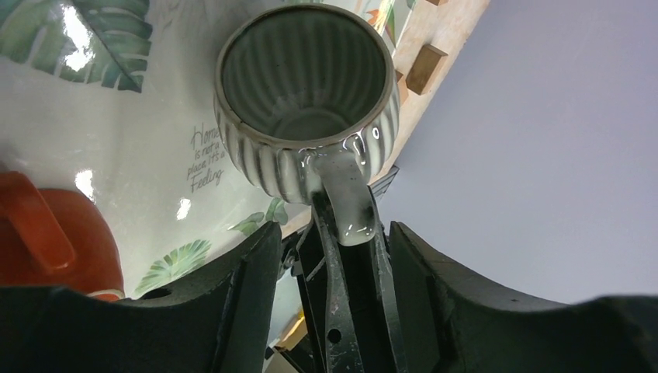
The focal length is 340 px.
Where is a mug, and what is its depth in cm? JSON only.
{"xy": [307, 96], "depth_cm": 20.7}
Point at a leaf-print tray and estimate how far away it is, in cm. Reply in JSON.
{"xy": [110, 134], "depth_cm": 16.4}
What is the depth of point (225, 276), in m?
0.085
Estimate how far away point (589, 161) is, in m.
0.601
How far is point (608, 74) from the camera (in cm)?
54.9
